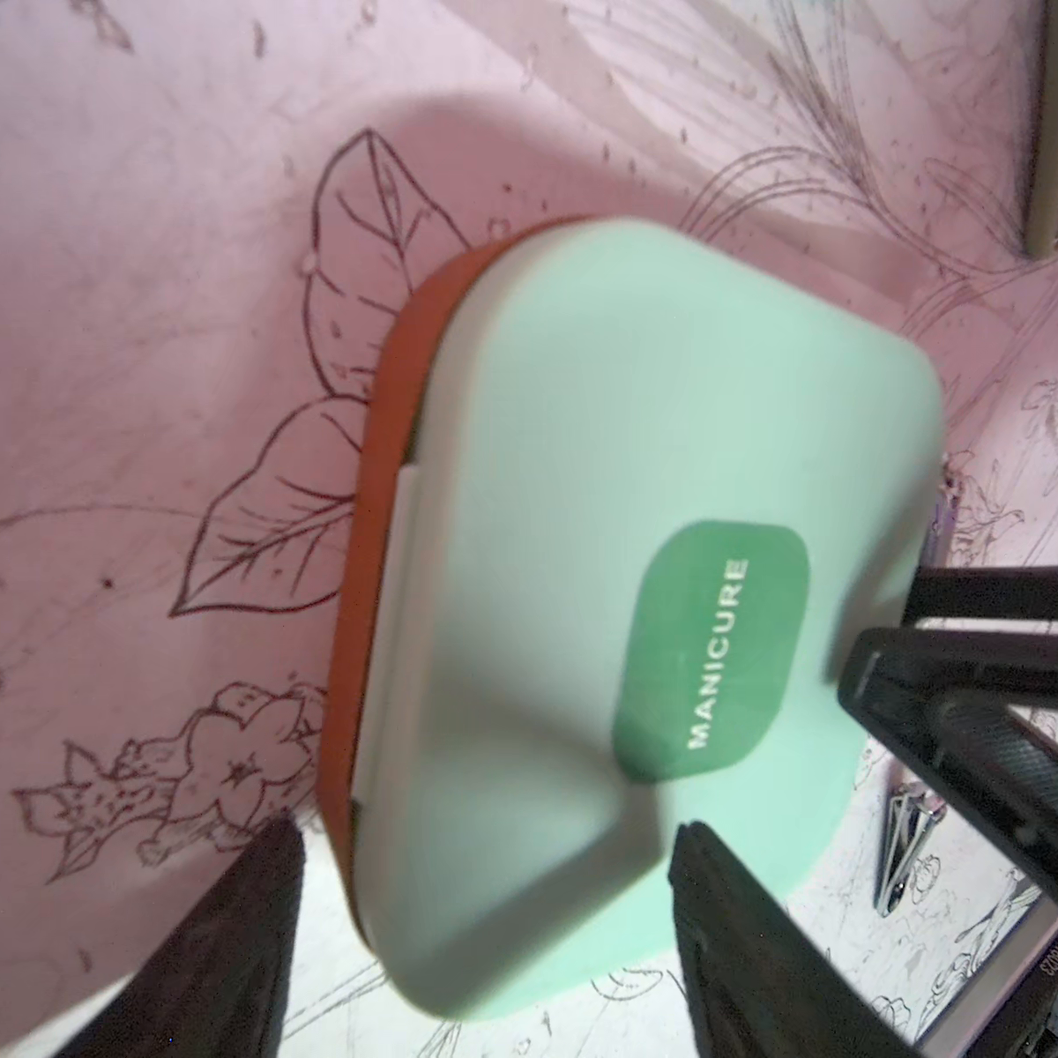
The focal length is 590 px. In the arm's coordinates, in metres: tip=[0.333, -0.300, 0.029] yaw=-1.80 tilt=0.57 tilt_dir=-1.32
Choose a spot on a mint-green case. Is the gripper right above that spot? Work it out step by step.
Mint-green case: pixel (681, 438)
Where the gripper would land: (490, 855)
Gap right in the picture ≈ 0.022 m
Gap up in the picture ≈ 0.063 m
Picture right, in the arm's axes = (cos(yaw), sin(yaw)) = (cos(-1.80), sin(-1.80)) = (-0.227, -0.974)
Picture up, in the arm's axes = (-sin(yaw), cos(yaw)) = (0.974, -0.227)
Move = gap right · picture right + gap up · picture up = 0.022 · (-0.227, -0.974) + 0.063 · (0.974, -0.227) = (0.056, -0.036) m
New position = tip + move = (0.333, -0.300) + (0.056, -0.036) = (0.389, -0.336) m
Distance to move = √(0.056² + (-0.036)²) = 0.067 m
Lined up (within 0.02 m)? 0.067 ≥ 0.02, so no
